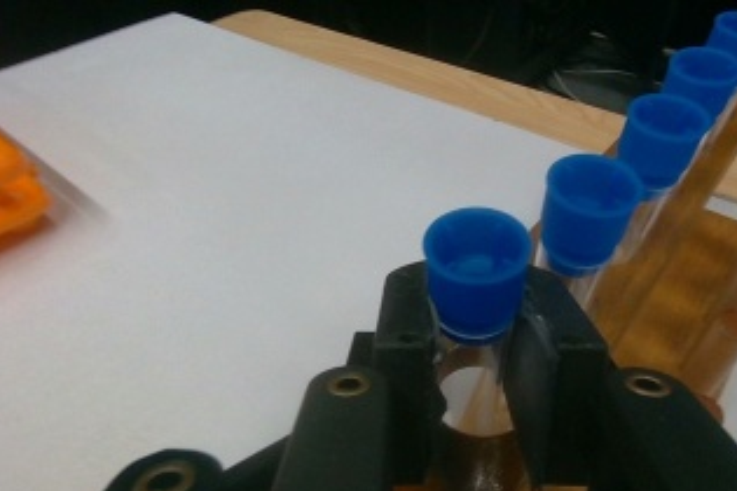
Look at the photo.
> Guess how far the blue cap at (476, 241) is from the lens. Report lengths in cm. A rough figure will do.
Roughly 8 centimeters from the viewpoint.
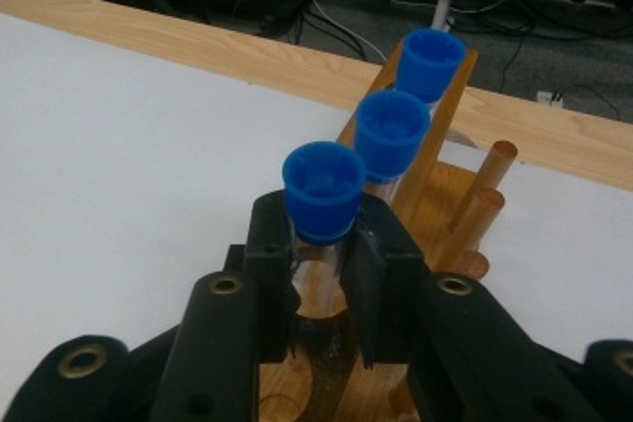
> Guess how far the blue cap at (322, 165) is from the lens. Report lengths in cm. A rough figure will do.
Roughly 7 centimeters from the viewpoint.
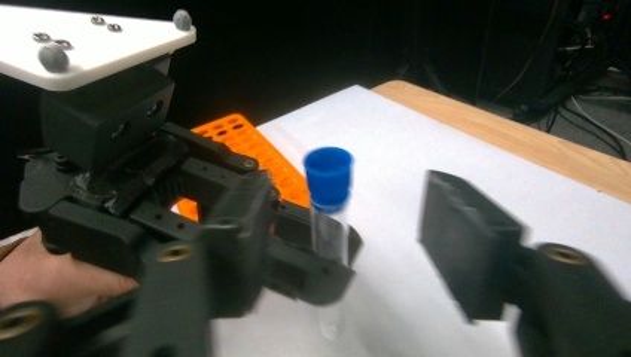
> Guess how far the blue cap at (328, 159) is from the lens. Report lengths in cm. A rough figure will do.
Roughly 11 centimeters from the viewpoint.
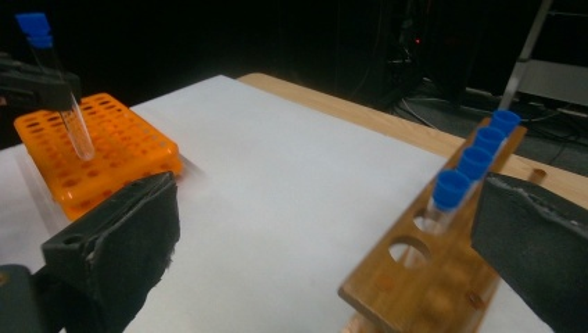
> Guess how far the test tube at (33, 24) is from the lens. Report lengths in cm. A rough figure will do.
Roughly 20 centimeters from the viewpoint.
